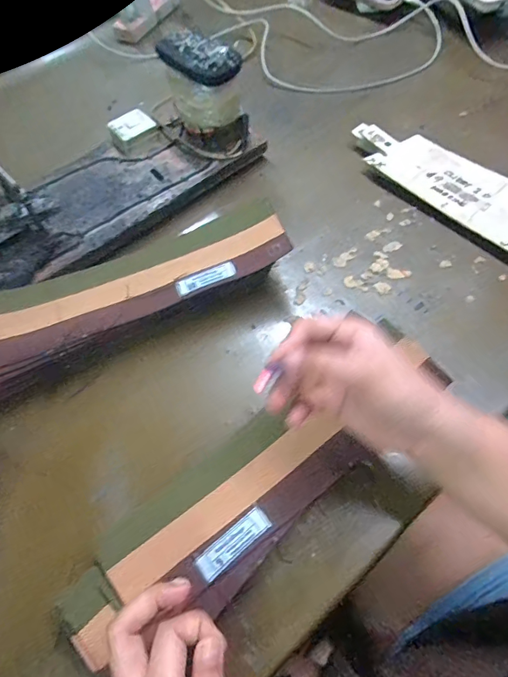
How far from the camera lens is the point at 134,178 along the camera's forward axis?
0.494 meters

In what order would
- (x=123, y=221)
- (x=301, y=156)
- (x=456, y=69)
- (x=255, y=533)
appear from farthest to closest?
(x=456, y=69), (x=301, y=156), (x=123, y=221), (x=255, y=533)

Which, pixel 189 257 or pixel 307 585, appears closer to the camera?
pixel 307 585

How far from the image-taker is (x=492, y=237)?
1.411 feet

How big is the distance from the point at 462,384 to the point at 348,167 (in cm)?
29.8

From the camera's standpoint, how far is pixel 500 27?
586 mm

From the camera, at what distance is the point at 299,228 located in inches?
18.66

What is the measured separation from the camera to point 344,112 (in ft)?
1.852

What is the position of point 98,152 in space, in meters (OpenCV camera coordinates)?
(-0.194, -0.231, 0.525)

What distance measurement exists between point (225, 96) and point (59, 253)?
0.243 metres

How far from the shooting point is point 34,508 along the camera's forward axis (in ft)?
1.123

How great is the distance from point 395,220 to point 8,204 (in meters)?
0.402

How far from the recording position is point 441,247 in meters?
0.442

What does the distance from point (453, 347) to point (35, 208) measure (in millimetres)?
423

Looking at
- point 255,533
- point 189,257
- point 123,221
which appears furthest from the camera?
point 123,221

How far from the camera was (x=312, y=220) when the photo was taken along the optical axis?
18.74 inches

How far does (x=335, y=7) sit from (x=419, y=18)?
149 millimetres

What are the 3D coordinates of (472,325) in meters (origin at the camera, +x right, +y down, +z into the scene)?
(0.209, -0.013, 0.403)

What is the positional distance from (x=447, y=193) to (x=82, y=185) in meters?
0.415

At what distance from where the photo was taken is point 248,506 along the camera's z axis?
1.036 ft

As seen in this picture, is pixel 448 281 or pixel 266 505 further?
pixel 448 281

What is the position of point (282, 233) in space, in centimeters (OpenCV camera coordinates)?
(2.6, -9.7, 39.1)

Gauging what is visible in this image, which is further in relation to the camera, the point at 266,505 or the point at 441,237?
the point at 441,237
